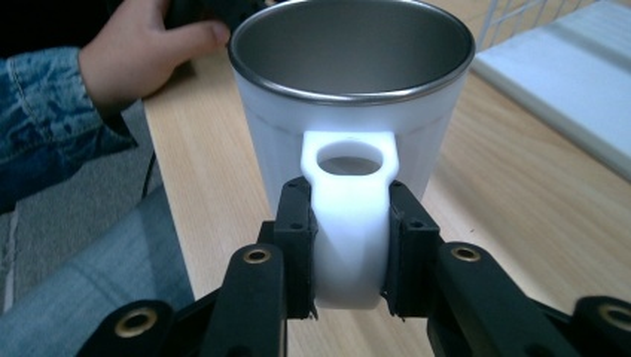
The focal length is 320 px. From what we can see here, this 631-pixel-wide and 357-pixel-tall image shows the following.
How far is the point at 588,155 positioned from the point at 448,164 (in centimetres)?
9.1

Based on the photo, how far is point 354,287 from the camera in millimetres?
84

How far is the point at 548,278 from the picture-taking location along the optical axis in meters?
0.17

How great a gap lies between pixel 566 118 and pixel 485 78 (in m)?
0.07

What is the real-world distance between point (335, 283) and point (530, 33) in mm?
300

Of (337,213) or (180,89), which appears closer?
(337,213)

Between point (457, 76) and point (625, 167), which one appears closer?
point (457, 76)

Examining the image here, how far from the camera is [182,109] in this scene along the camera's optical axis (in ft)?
0.87

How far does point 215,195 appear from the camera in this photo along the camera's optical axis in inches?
8.38

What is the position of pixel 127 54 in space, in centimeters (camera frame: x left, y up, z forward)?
(14.4, 9.6, 24.6)

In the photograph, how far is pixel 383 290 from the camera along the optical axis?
86 millimetres

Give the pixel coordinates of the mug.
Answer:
[350, 95]

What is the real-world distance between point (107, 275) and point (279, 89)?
27.5cm

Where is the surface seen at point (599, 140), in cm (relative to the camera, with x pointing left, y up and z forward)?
(-18.0, 2.5, 20.2)

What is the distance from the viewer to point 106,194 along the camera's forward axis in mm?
1101

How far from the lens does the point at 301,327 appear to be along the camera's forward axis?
0.531ft

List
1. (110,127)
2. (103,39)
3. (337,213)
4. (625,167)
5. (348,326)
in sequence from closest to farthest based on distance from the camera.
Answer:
(337,213) → (348,326) → (625,167) → (103,39) → (110,127)

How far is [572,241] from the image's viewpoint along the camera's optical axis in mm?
177
